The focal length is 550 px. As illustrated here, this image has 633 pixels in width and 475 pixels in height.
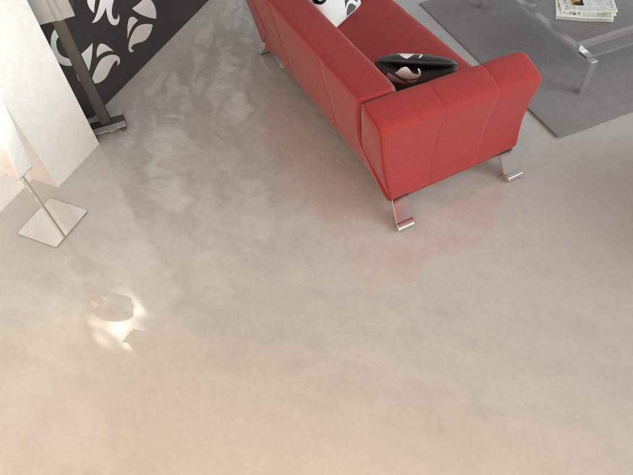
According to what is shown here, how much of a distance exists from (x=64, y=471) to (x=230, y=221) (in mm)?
1417

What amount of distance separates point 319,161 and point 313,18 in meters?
0.80

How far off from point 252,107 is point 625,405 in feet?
8.72

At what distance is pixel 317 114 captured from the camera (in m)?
3.52

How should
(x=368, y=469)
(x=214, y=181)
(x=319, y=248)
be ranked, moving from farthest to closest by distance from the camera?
(x=214, y=181), (x=319, y=248), (x=368, y=469)

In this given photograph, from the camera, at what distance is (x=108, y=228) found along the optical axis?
3040mm

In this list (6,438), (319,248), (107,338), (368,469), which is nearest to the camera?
(368,469)

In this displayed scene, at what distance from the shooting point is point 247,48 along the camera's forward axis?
402 centimetres

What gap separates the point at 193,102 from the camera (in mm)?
3679

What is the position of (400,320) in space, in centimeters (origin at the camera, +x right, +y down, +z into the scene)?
(40, 39, 258)

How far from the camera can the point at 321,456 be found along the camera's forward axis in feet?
7.29

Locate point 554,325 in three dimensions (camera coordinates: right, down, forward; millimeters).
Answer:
(1088, 403, 2509)

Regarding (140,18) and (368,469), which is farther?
(140,18)

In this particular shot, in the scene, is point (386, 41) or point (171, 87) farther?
point (171, 87)

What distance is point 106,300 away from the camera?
9.02 feet

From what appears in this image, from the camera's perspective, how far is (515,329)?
2506 mm

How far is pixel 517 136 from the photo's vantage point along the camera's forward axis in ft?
9.77

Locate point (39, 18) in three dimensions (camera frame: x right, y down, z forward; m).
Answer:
(-1.45, -1.15, 2.87)

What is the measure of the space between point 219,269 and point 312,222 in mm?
558

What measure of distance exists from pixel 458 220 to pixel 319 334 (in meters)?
0.99

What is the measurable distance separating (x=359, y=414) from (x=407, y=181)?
1.18 m

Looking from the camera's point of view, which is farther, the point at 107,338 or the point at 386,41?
the point at 386,41

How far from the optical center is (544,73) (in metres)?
3.61
